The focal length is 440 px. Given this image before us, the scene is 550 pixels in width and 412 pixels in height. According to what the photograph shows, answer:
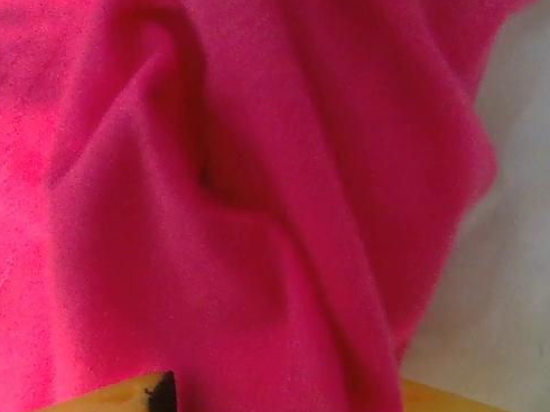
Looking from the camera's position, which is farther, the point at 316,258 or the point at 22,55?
the point at 22,55

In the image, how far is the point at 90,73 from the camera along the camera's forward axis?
94 millimetres

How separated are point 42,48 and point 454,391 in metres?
0.120

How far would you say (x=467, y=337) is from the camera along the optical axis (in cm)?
8.8

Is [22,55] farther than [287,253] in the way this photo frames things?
Yes

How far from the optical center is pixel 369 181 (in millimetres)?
82

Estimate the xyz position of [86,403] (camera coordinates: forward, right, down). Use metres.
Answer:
(0.073, -0.032, 0.034)

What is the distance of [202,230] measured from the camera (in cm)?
8.7

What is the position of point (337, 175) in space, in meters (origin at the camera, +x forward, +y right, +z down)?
(0.083, 0.012, -0.006)

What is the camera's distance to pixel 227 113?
86 millimetres

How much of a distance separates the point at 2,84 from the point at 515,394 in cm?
13.4

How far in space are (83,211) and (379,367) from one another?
2.68 inches

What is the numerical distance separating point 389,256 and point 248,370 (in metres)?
0.035

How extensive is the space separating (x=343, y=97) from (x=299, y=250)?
29 mm

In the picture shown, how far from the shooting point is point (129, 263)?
9.4 cm

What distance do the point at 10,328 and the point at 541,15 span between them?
14.7 cm

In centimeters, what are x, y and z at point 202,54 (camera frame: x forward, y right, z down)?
(8.6, -1.4, -2.9)

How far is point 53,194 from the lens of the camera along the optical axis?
0.321 feet

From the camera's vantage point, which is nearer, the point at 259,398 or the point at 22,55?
the point at 259,398

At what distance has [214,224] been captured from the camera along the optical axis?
87 mm

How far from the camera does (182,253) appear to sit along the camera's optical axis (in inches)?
3.50
